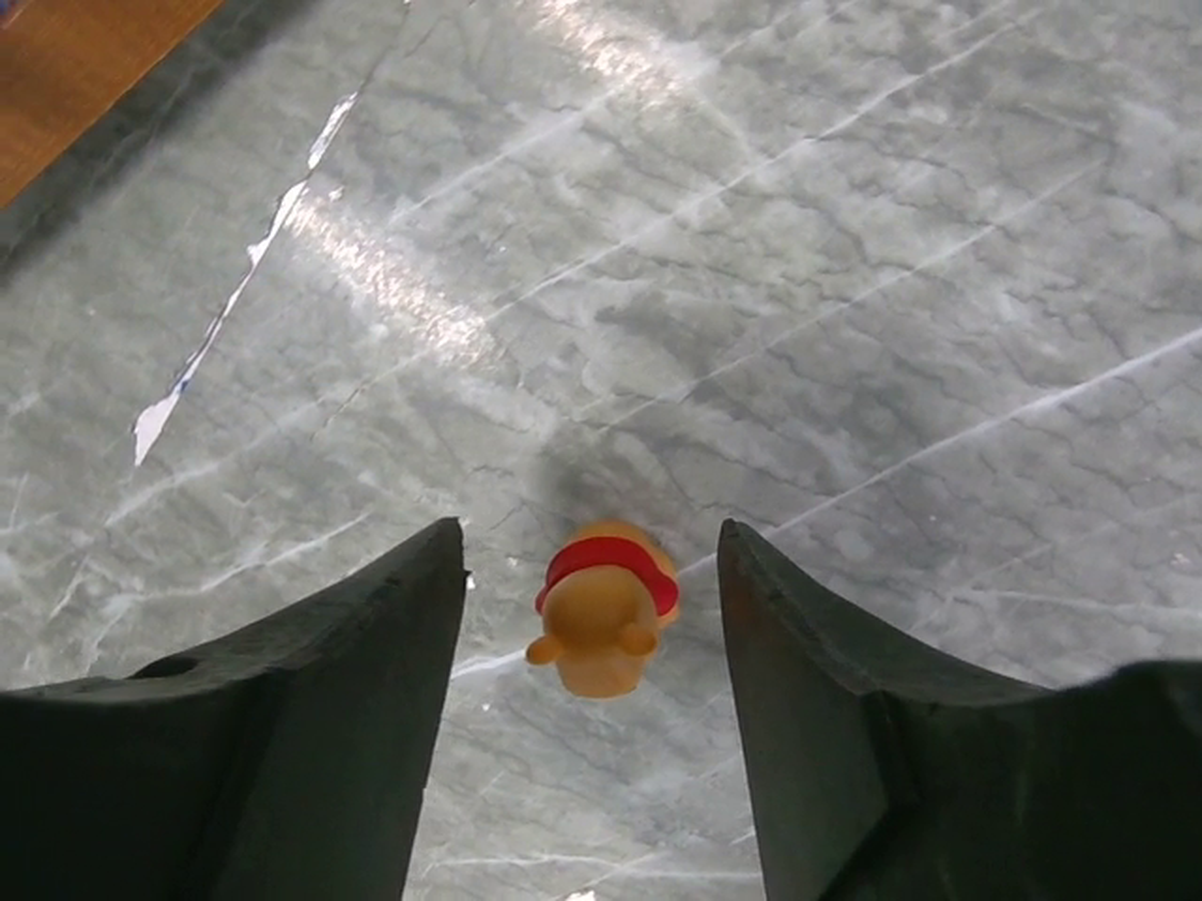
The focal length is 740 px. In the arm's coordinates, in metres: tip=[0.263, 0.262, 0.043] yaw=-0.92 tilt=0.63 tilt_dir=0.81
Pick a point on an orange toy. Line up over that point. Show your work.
Orange toy: pixel (605, 616)
Spot straight below the gripper: (609, 491)
Gap right in the picture ~ 0.005 m
Gap up in the picture ~ -0.011 m
Picture right, in the arm's axes = (cos(yaw), sin(yaw)) = (cos(-0.92), sin(-0.92)) = (0.606, -0.796)
Picture up, in the arm's axes = (-sin(yaw), cos(yaw)) = (0.796, 0.606)
Move = gap right * picture right + gap up * picture up = 0.005 * (0.606, -0.796) + (-0.011) * (0.796, 0.606) = (-0.006, -0.011) m
New position = tip + move = (0.263, 0.262) + (-0.006, -0.011) = (0.257, 0.251) m
Distance to move = sqrt((-0.006)**2 + (-0.011)**2) = 0.013 m
Already lined up (within 0.02 m)? 0.013 < 0.02, so yes
